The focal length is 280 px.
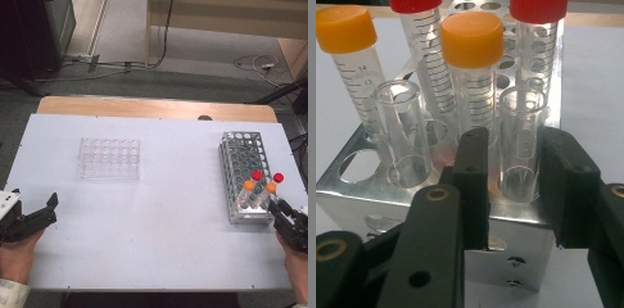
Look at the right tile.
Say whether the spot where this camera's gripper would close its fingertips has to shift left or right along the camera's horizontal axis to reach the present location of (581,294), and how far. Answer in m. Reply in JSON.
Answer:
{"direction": "right", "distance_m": 0.043}

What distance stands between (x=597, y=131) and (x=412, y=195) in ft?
0.598

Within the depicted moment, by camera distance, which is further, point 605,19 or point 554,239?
point 605,19

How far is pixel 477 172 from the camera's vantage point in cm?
7.5

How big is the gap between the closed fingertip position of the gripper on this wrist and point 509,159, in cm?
2.1

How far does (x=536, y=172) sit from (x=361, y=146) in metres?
0.086

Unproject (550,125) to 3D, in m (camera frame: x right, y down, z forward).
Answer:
(0.038, -0.014, 0.131)

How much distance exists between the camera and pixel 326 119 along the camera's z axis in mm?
274

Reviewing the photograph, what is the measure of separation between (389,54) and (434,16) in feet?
0.852

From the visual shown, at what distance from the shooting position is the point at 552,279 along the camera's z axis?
0.156m

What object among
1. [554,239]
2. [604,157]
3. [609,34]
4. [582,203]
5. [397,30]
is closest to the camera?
[582,203]

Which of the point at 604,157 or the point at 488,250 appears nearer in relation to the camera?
the point at 488,250

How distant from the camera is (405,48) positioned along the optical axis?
14.16 inches

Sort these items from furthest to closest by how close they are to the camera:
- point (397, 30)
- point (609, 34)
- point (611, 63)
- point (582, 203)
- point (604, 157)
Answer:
point (397, 30), point (609, 34), point (611, 63), point (604, 157), point (582, 203)

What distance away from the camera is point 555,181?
0.264 ft

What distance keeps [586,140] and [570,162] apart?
0.169m

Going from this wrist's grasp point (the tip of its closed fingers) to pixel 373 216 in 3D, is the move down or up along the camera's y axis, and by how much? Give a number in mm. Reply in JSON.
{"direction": "down", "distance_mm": 21}

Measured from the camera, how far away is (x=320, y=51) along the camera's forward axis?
371mm

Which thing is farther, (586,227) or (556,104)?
(556,104)

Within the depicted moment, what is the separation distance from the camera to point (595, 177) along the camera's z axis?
7.0cm

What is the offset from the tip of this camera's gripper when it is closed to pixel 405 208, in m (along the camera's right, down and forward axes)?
(-0.044, 0.016, 0.004)

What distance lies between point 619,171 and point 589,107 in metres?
0.079

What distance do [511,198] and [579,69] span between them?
0.250 m

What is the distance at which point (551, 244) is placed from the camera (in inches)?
4.36

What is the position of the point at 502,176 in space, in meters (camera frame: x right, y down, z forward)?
(0.012, 0.008, 0.097)

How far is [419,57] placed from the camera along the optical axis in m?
0.127

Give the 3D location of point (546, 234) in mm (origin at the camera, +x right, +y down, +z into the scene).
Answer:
(29, 31, 105)
